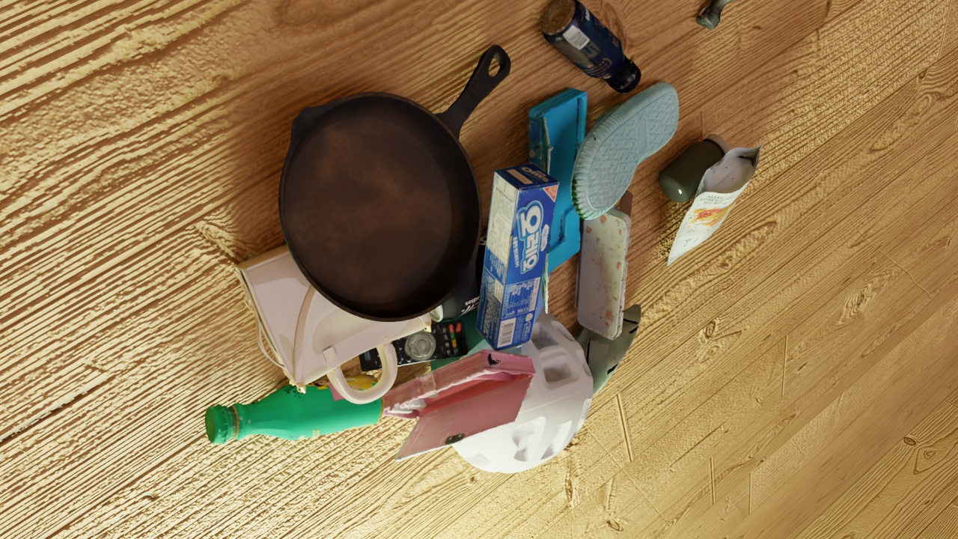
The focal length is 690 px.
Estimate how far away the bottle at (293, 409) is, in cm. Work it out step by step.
Opposite edges: (206, 431), (381, 400)
True size ≈ 21.8 cm
Size in pixels = √((381 − 206)² + (431 − 400)²) = 178 px
Distance from the camera = focal length × true size / size in pixels = 690 × 21.8 / 178 = 84.5 cm
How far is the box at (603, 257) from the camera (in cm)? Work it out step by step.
Opposite edges: (624, 193), (612, 339)
True size ≈ 22.0 cm
Size in pixels = √((624 − 612)² + (339 − 193)²) = 146 px
Distance from the camera = focal length × true size / size in pixels = 690 × 22.0 / 146 = 104.0 cm
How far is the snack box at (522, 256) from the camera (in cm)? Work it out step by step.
Opposite edges: (527, 163), (506, 348)
True size ≈ 21.9 cm
Size in pixels = √((527 − 506)² + (348 − 163)²) = 186 px
Distance from the camera = focal length × true size / size in pixels = 690 × 21.9 / 186 = 81.2 cm
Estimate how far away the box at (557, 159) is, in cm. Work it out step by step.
Opposite edges: (559, 92), (557, 267)
True size ≈ 22.5 cm
Size in pixels = √((559 − 557)² + (267 − 92)²) = 175 px
Distance from the camera = focal length × true size / size in pixels = 690 × 22.5 / 175 = 88.7 cm
